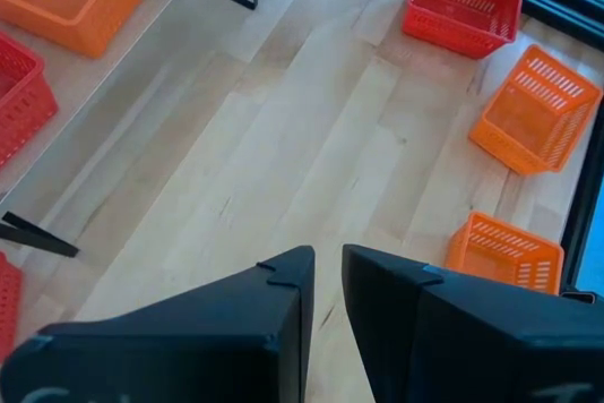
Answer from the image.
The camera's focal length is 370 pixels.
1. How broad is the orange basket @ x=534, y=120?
5.1 in
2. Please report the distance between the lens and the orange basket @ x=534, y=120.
20.7 in
